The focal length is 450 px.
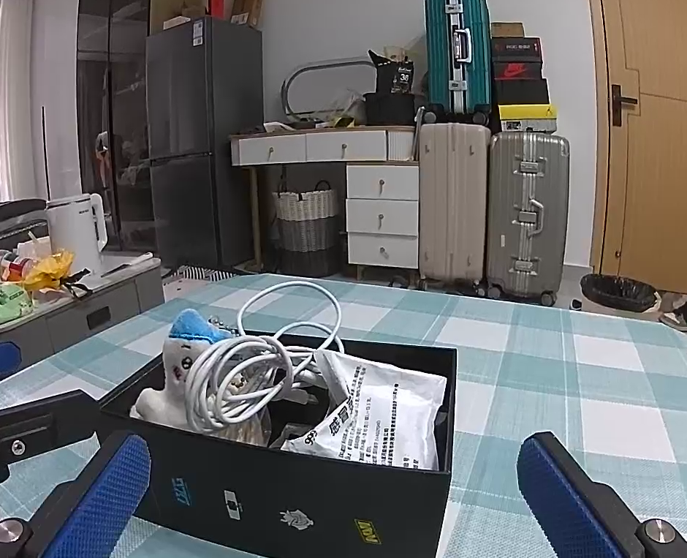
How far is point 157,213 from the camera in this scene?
2514 millimetres

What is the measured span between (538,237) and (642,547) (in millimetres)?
1851

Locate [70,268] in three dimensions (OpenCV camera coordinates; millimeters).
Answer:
(-672, -36, 964)

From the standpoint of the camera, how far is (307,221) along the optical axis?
216.1cm

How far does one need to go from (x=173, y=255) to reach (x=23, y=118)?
1986 mm

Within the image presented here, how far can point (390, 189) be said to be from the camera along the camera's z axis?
1.973 metres

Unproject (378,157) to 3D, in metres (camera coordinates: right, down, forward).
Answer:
(0.159, -0.542, 1.955)

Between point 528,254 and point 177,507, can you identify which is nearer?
point 177,507

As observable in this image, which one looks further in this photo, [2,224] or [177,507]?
[2,224]

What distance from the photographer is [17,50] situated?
100.43 inches

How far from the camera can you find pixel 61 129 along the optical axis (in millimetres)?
2740

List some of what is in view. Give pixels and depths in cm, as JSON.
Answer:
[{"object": "white printed packet", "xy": [378, 412], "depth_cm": 19.9}]

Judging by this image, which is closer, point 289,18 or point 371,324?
point 371,324

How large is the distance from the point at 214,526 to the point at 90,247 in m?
1.105

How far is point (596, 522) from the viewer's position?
0.219 feet

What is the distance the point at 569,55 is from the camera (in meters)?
1.833

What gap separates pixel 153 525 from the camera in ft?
0.678

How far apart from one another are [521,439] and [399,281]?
1.795m
